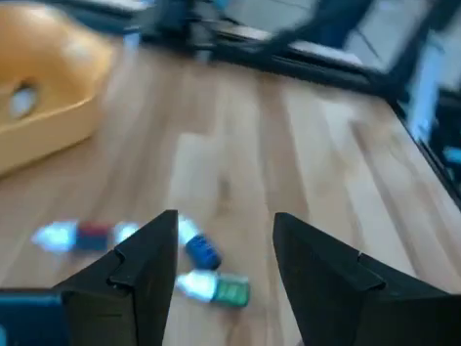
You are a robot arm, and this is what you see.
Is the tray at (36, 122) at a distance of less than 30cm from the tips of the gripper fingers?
Yes.
